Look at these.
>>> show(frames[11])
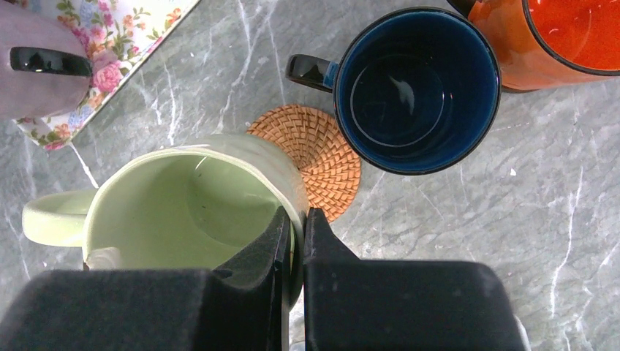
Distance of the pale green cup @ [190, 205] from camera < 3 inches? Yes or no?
No.
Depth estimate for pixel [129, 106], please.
11.2 inches.
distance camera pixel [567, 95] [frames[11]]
9.6 inches.
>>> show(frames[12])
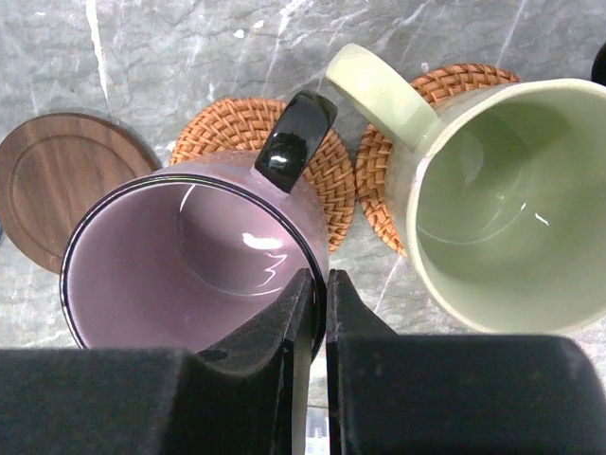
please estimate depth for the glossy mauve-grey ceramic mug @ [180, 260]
7.9 inches.
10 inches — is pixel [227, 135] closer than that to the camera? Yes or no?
Yes.
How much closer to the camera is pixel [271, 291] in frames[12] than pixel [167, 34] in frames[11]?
2.4 inches.
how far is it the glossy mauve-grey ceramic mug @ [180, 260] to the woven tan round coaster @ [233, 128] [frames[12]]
2.8 inches.
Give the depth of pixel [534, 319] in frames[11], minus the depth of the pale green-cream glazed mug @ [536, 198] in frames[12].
3.3 inches.
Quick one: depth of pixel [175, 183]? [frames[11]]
6.9 inches.
